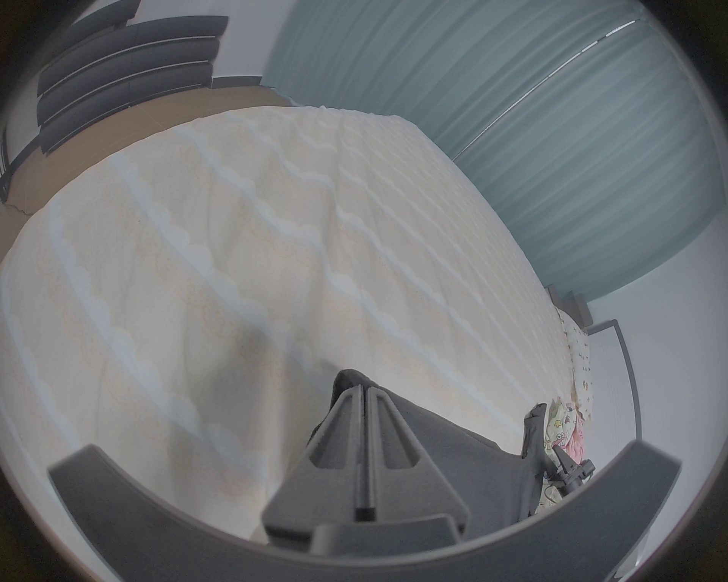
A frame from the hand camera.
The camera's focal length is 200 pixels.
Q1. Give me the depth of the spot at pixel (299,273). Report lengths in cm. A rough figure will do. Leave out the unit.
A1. 15

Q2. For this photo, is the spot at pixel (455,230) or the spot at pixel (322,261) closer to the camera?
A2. spot at pixel (322,261)

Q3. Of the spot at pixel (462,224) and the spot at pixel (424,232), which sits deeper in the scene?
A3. spot at pixel (462,224)

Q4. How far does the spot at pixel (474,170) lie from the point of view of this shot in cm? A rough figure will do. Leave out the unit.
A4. 103

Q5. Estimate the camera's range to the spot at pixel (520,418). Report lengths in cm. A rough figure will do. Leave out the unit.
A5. 26

